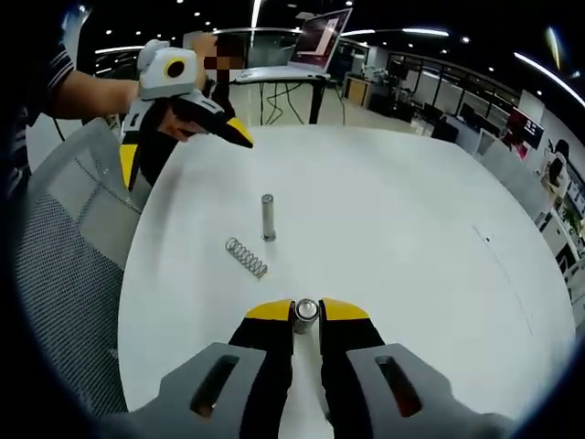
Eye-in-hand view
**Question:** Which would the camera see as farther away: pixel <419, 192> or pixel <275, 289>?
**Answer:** pixel <419, 192>

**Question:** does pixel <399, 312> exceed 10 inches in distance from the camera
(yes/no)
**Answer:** no

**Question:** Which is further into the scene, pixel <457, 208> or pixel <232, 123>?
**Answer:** pixel <457, 208>

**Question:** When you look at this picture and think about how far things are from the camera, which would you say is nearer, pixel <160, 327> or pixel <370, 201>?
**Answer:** pixel <160, 327>

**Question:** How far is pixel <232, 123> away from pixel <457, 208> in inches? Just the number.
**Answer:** 17.3

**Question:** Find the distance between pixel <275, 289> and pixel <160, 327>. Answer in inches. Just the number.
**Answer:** 4.9

